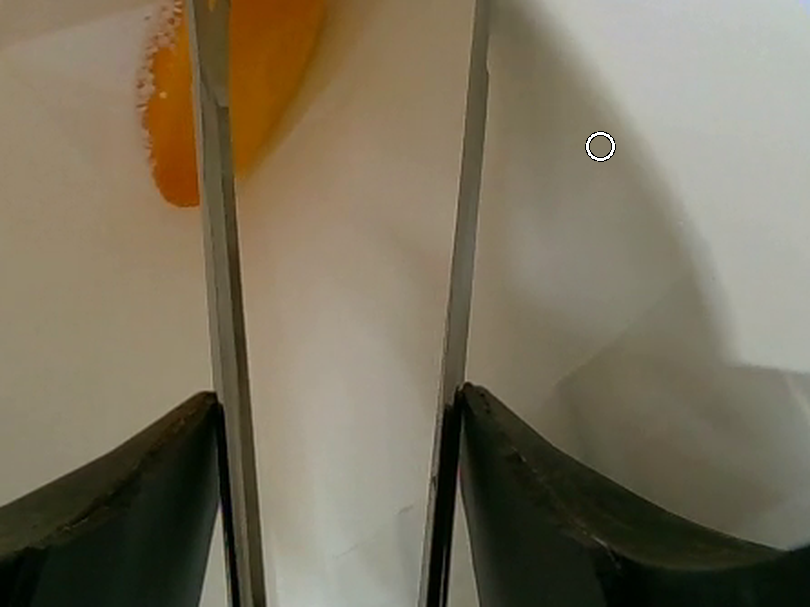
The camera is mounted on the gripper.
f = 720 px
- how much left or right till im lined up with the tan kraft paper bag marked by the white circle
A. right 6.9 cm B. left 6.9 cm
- A
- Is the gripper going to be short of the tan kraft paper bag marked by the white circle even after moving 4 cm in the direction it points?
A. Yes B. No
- A
